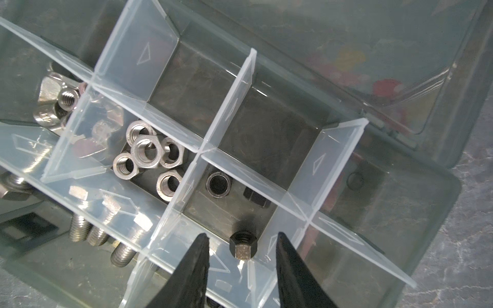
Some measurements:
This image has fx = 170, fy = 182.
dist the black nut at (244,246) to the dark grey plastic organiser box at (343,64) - 16.6 centimeters.
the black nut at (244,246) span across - 2.3 centimeters.
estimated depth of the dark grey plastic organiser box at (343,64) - 15.0 centimeters.
